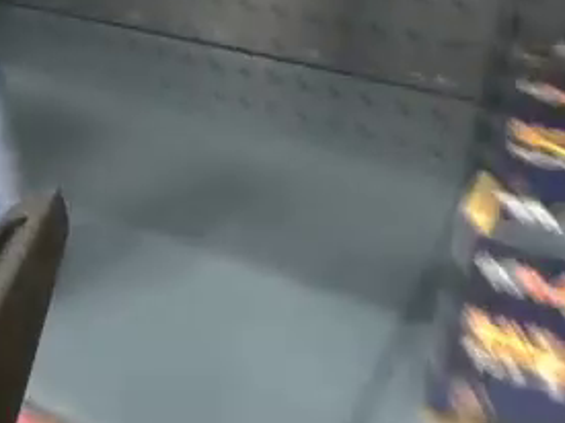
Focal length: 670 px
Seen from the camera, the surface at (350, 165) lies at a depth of 509mm.
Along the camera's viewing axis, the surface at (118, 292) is 377mm out.
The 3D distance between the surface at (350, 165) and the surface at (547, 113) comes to 149mm.
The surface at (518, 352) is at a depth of 285mm.
